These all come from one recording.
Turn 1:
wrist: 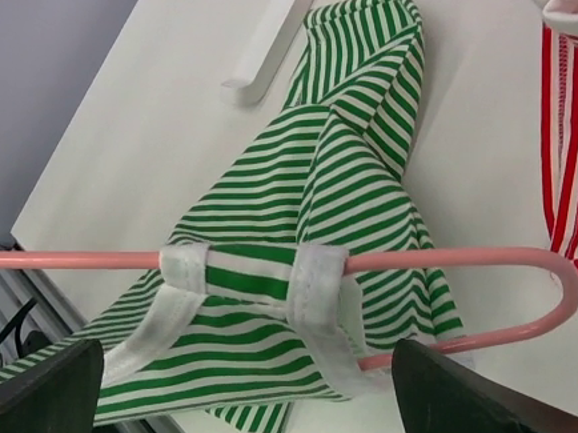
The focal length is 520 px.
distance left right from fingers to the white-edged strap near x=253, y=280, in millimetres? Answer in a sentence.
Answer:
Lining my fingers up with the white-edged strap near x=253, y=280 takes a sideways move of 2 millimeters right.
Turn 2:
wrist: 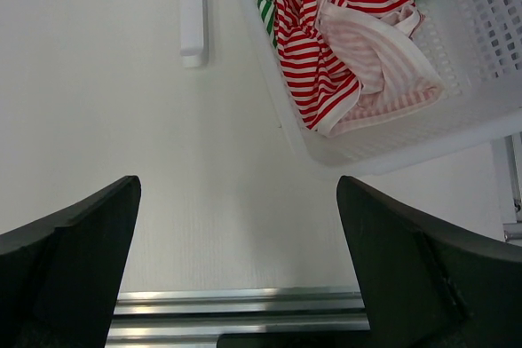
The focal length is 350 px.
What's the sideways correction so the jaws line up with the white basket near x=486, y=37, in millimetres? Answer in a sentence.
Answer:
I need to move sideways to line up with the white basket near x=486, y=37, and the move is 267 millimeters right.
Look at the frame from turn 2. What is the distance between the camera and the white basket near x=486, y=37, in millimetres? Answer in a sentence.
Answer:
Seen from the camera, the white basket near x=486, y=37 lies at a depth of 370 millimeters.
